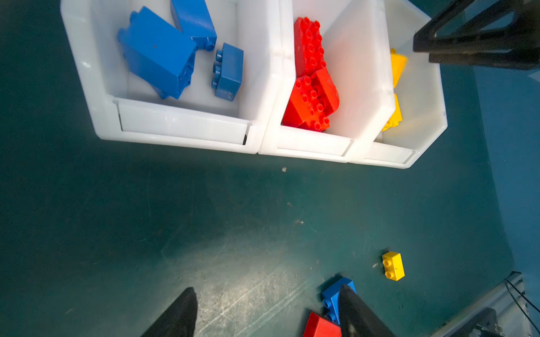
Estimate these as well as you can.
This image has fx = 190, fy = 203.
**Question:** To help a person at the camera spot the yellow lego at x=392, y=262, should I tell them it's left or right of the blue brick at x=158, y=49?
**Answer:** right

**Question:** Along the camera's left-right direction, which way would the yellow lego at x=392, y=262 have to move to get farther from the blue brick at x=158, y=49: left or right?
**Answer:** right

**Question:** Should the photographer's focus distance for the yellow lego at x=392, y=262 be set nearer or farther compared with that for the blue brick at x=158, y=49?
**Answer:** farther

